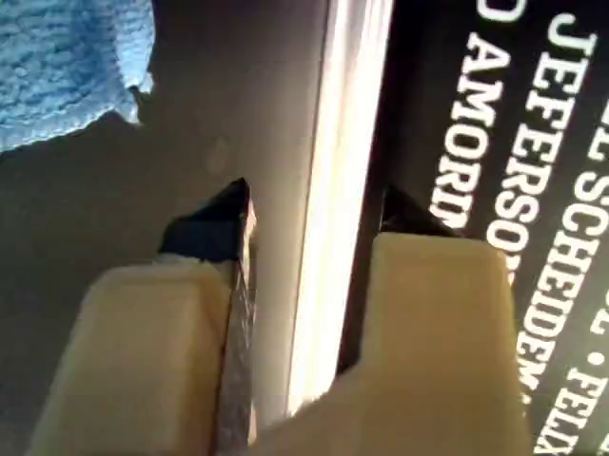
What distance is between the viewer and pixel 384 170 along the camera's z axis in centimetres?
36.5
